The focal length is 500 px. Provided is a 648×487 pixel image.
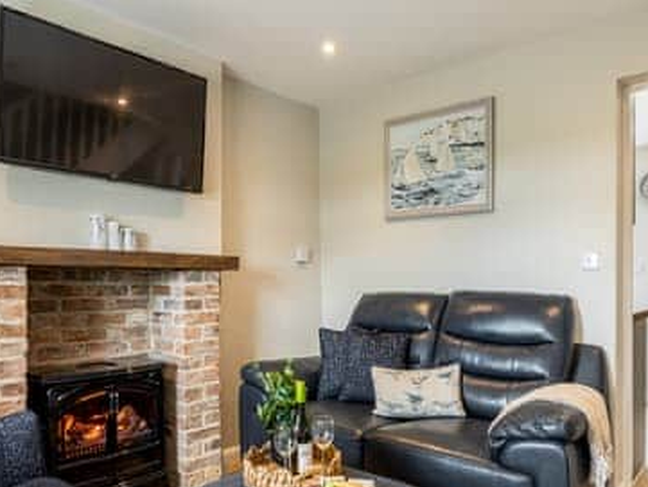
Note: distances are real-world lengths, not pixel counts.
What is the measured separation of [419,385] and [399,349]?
1.14ft

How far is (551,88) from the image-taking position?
2.87 meters

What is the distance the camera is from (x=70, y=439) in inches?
96.1

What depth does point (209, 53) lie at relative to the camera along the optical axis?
324 centimetres

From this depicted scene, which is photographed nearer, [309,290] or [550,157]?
[550,157]

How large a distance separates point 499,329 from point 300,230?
182 cm

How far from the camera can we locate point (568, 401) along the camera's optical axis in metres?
1.93

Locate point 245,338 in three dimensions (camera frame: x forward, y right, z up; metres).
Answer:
(3.53, -0.54, -0.68)

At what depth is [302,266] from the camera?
3.93m

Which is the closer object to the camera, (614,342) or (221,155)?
(614,342)

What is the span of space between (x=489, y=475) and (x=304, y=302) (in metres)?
2.26

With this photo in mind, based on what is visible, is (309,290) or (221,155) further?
(309,290)

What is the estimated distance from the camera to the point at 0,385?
225 cm

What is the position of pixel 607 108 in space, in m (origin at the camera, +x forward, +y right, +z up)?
(2.65, 1.53, 0.71)

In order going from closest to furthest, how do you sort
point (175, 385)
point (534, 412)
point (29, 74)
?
point (534, 412) < point (29, 74) < point (175, 385)

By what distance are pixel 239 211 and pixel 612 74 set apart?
2411mm

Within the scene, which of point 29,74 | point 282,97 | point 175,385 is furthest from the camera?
point 282,97

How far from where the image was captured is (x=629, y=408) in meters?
2.54

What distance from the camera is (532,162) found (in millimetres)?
2917

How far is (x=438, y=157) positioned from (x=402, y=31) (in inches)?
32.0

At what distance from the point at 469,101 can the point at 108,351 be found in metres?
2.65

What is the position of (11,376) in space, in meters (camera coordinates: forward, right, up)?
(2.28, -1.36, -0.59)

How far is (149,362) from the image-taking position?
281 centimetres
